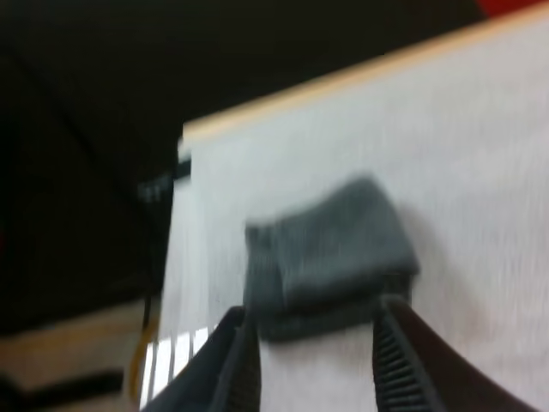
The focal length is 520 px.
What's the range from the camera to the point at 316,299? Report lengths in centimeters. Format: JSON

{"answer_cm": 44.1}

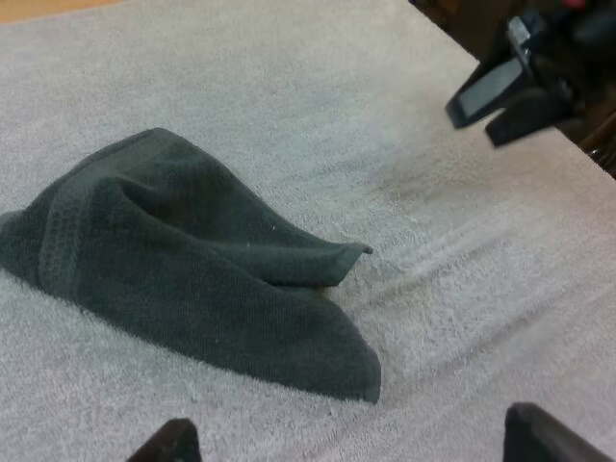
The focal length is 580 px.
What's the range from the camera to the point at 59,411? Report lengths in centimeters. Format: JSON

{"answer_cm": 31.9}

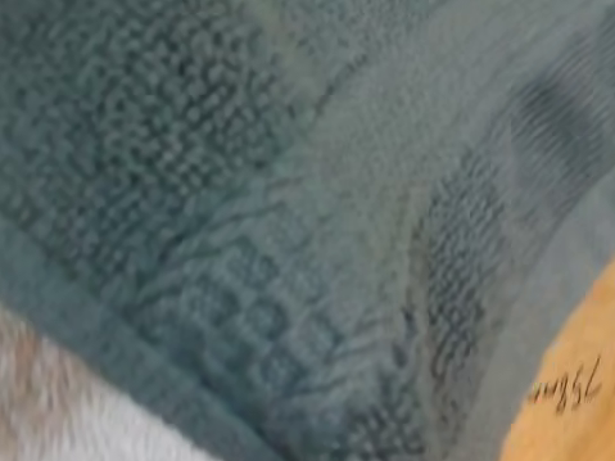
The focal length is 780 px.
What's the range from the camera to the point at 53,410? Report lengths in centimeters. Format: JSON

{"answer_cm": 15.8}

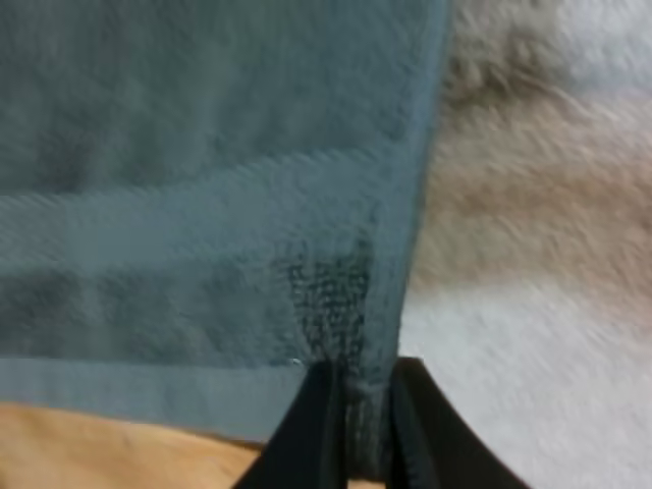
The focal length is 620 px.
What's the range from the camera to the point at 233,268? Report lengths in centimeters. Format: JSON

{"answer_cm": 16.0}

